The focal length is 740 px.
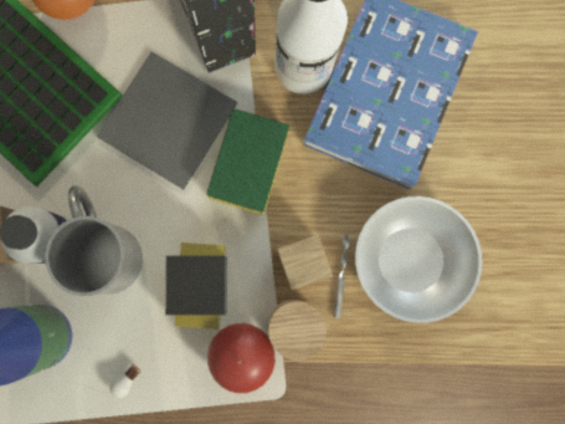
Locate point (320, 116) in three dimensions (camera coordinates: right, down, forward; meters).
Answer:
(0.038, -0.096, 0.736)

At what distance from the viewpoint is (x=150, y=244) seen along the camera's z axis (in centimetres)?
74.5

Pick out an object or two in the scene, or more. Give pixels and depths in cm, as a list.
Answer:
- bottle [311,27]: 59.7 cm
- cylinder [297,330]: 66.6 cm
- cube [304,262]: 70.6 cm

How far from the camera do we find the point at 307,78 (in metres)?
0.708

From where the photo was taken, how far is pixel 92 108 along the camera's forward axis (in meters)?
0.739

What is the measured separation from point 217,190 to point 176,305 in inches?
5.00

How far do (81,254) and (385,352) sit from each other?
0.319 meters

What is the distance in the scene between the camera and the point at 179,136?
751mm

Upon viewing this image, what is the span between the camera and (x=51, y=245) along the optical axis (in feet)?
2.109

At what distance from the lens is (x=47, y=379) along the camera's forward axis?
72.9cm

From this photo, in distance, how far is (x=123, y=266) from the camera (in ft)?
2.119

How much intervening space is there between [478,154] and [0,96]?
1.623 feet

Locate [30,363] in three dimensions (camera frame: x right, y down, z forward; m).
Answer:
(-0.212, 0.127, 0.612)

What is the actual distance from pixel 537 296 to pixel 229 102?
0.363m

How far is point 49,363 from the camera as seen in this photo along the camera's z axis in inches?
26.70
